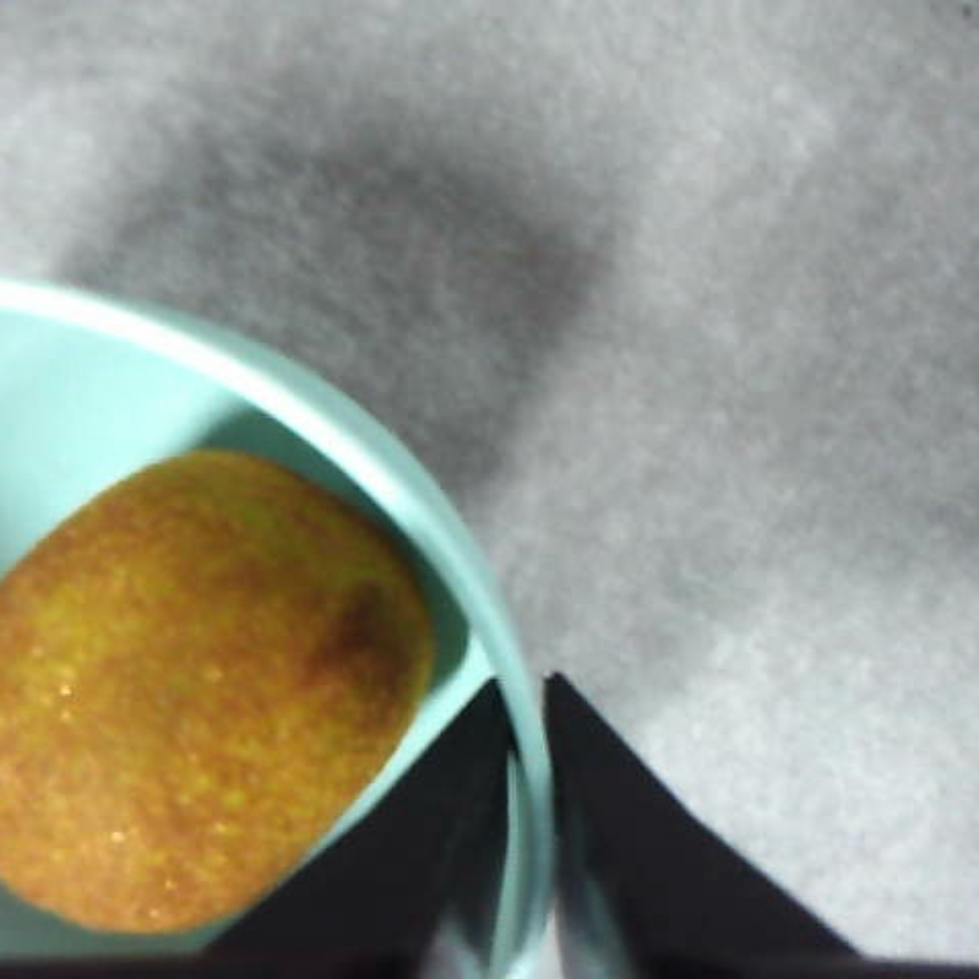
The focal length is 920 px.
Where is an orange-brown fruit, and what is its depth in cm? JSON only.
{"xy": [170, 684], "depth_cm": 10.1}
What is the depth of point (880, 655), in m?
0.145
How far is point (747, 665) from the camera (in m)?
0.149
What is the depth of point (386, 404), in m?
0.145
